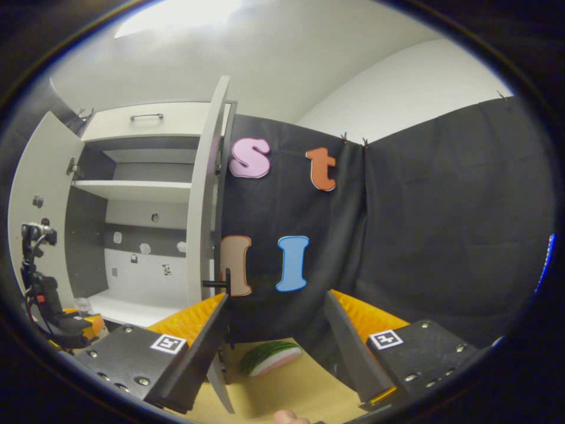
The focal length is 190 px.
**Estimate how far from the lens the spot at pixel 330,222 is. Use centimetres.**
About 96 cm.

**Quick one: the spot at pixel 248,310 or the spot at pixel 170,320, which is farther out from the camera?**
The spot at pixel 248,310.

**Distance of the spot at pixel 241,121 from the lens in centimetres?**
About 94 cm.

**which is nearer, the spot at pixel 149,142 or the spot at pixel 384,124**
The spot at pixel 149,142.

